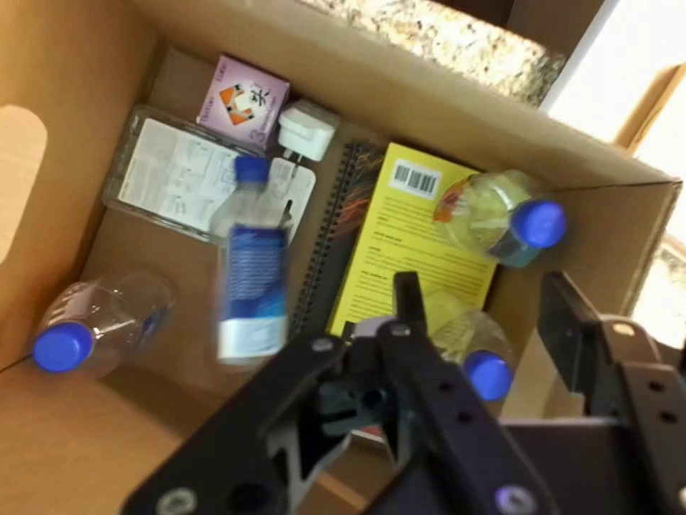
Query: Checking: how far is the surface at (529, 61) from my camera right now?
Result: 53.4 centimeters
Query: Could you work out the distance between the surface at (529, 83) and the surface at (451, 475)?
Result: 54.0 centimeters
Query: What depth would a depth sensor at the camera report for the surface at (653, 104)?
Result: 54.0 centimeters
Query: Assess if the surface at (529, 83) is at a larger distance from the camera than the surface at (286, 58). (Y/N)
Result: Y
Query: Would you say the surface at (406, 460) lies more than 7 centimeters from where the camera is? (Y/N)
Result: Y
